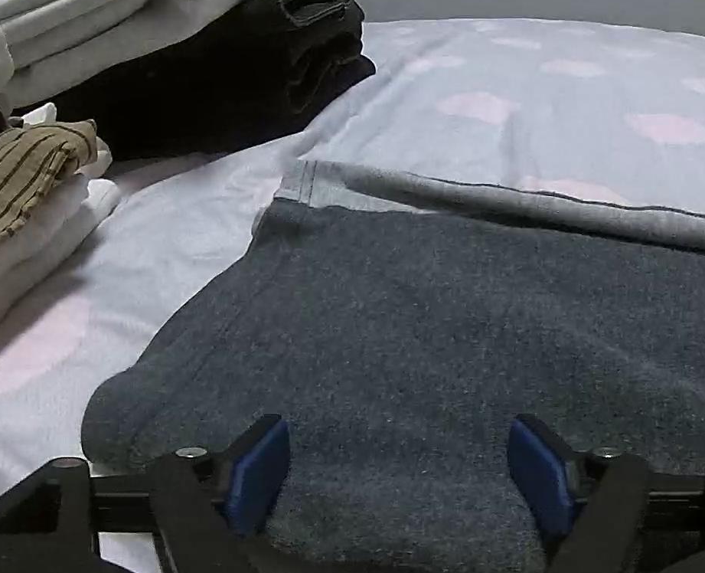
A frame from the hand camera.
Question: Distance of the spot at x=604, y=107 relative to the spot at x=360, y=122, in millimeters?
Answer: Around 196 millimeters

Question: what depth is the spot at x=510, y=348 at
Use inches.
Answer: Around 7.0 inches

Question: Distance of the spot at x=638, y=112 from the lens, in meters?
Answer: Around 0.399 meters

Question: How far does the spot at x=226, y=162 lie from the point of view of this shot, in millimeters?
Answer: Around 355 millimeters

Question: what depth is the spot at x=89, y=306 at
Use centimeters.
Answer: Around 24.7 centimeters

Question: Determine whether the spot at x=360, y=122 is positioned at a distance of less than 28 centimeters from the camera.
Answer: No

